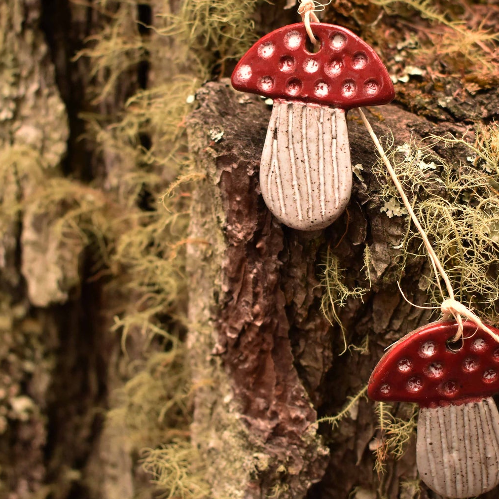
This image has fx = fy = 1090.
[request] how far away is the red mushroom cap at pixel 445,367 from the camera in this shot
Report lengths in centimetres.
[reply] Estimated at 39.7 centimetres.
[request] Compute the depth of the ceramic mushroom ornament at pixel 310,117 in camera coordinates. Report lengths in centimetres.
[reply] Around 40.5 centimetres.
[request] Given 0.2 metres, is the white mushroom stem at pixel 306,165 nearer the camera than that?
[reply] no
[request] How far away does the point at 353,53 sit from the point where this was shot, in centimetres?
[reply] Its depth is about 39.9 centimetres.
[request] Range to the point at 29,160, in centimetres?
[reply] The depth is 53.2 centimetres.
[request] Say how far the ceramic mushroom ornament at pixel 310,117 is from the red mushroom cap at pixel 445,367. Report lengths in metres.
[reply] About 0.104 metres, straight-line.
